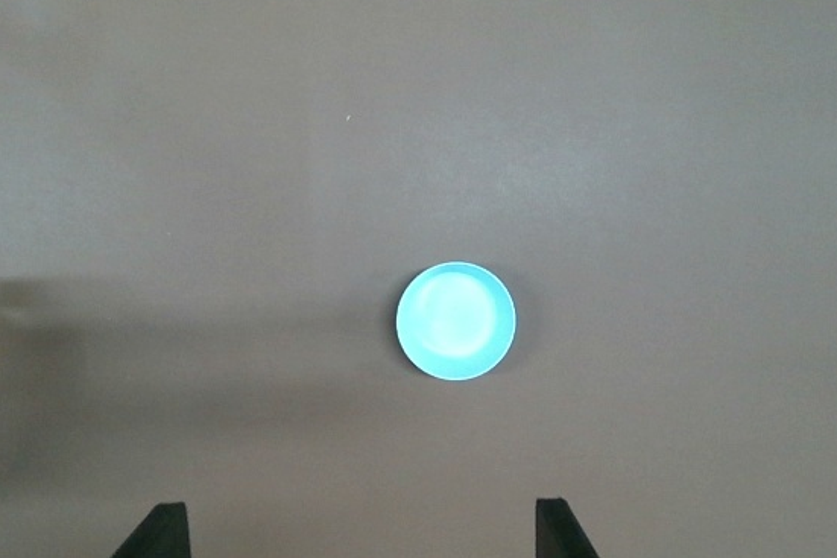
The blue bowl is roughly 12 centimetres across.
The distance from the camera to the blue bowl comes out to 63 centimetres.
